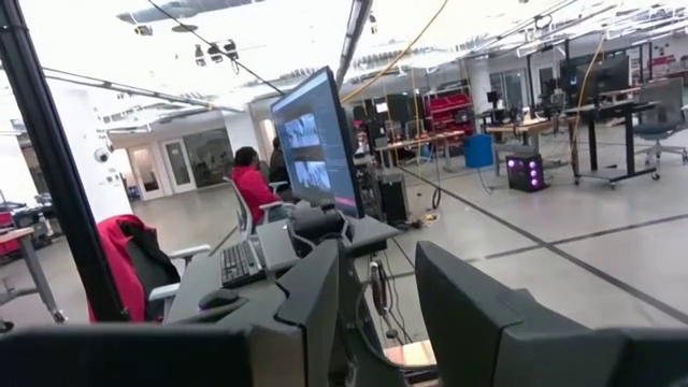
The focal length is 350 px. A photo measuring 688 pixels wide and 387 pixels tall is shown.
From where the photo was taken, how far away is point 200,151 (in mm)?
5434

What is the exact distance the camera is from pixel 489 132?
19.702 ft

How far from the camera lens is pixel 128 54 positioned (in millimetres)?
4192

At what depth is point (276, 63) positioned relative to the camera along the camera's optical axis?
17.353 ft

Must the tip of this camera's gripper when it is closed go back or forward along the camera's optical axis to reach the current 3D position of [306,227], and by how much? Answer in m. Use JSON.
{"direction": "forward", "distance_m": 0.392}

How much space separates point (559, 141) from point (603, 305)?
14.328 feet

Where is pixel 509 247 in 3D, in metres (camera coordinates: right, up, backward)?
(1.540, -0.486, -3.250)

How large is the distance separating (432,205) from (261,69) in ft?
10.625

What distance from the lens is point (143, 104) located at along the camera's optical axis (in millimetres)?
5075

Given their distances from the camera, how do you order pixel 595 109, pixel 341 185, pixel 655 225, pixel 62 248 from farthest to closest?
pixel 62 248, pixel 595 109, pixel 655 225, pixel 341 185

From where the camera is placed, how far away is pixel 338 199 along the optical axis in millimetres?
1093

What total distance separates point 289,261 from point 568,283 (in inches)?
91.19

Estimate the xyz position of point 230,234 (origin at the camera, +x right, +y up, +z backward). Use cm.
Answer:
(-144.9, -50.0, -445.9)

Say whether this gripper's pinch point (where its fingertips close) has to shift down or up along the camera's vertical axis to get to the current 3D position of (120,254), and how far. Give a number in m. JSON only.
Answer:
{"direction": "down", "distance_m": 0.262}

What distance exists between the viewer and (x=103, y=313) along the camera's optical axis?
58.1 centimetres

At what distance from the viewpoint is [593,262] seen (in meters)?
2.700

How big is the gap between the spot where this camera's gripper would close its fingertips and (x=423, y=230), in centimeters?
414.7

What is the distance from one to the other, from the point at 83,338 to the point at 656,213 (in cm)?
444.3

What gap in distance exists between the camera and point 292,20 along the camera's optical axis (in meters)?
4.359

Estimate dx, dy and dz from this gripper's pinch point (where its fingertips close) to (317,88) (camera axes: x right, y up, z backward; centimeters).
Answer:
(-8.5, 32.1, -87.9)

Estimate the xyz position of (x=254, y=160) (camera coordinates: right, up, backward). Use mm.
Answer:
(-925, 361, -3601)

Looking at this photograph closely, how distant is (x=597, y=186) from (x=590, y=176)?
0.472ft

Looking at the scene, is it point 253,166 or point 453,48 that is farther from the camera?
point 453,48

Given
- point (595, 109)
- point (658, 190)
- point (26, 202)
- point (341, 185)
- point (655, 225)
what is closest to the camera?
point (341, 185)

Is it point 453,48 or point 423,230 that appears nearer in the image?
point 423,230

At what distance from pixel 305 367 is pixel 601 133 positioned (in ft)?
21.935
